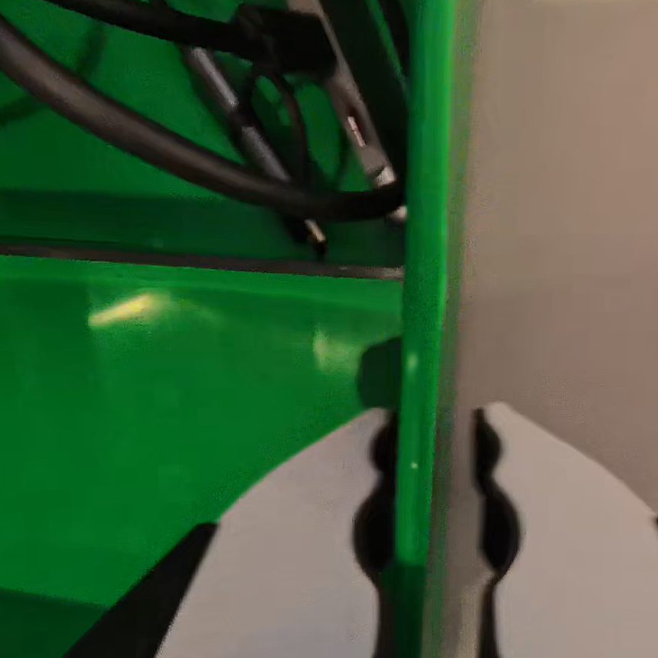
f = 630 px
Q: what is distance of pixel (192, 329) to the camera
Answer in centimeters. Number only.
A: 20.9
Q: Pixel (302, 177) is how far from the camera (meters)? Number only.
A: 0.186
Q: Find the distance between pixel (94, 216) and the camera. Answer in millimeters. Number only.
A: 214
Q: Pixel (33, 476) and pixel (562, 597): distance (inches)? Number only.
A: 8.3
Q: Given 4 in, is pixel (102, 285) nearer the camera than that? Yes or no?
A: No.
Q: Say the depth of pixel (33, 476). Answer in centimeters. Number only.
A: 23.6
